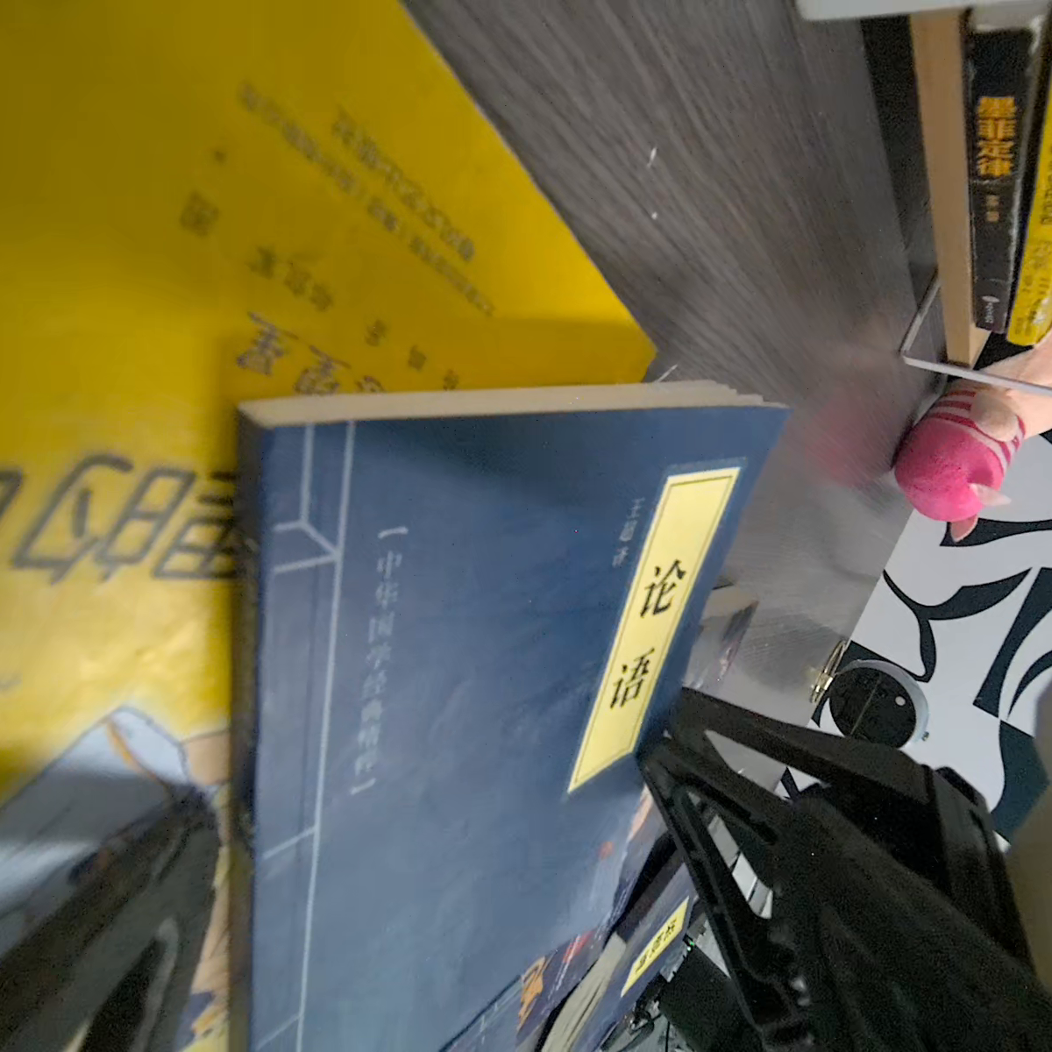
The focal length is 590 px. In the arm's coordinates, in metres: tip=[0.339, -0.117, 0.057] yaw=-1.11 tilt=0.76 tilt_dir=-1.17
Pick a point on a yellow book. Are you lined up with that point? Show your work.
Yellow book: at (7, 231)
Going straight down, the gripper lands at: (405, 755)
Error right in the picture ≈ -0.031 m
Error up in the picture ≈ 0.084 m
Picture right, in the arm's axes = (cos(yaw), sin(yaw)) = (cos(-1.11), sin(-1.11)) = (0.445, -0.896)
Picture up, in the arm's axes = (-sin(yaw), cos(yaw)) = (0.896, 0.445)
Move = error right * picture right + error up * picture up = -0.031 * (0.445, -0.896) + 0.084 * (0.896, 0.445) = (0.061, 0.065) m
New position = tip + move = (0.339, -0.117) + (0.061, 0.065) = (0.400, -0.052) m
Distance to move = sqrt(0.061^2 + 0.065^2) = 0.089 m
Lined up (within 0.02 m)? 0.089 >= 0.02, so no
